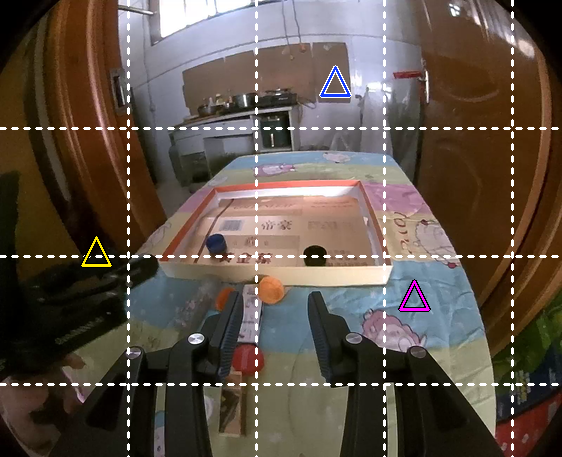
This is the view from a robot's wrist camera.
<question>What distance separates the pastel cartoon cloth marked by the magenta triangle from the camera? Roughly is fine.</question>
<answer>211 mm</answer>
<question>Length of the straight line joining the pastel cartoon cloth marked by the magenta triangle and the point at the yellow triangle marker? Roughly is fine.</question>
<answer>472 mm</answer>
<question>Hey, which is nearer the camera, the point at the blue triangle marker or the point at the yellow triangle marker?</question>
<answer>the point at the yellow triangle marker</answer>
